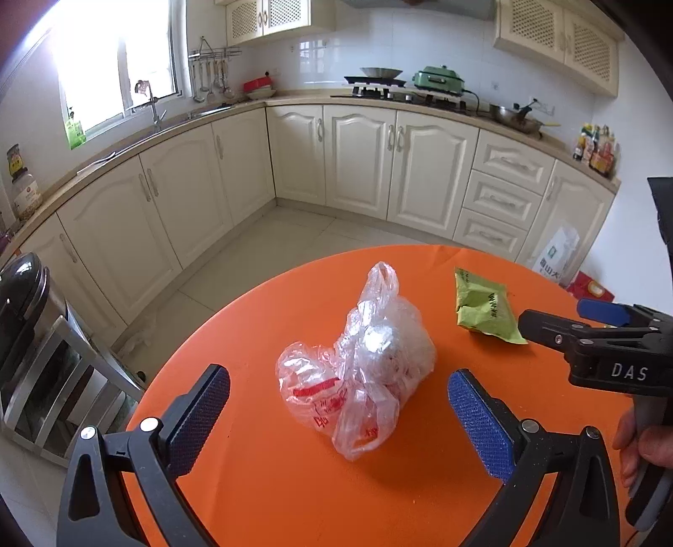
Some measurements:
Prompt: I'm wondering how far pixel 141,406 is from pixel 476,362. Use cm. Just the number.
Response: 35.4

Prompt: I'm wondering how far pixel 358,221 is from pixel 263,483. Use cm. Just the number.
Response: 165.9

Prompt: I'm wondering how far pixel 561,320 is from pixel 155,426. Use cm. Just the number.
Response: 22.7

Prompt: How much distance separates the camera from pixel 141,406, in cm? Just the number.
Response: 19.9

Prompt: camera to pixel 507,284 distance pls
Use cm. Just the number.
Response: 31.9

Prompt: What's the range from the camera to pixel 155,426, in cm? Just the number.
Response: 6.3

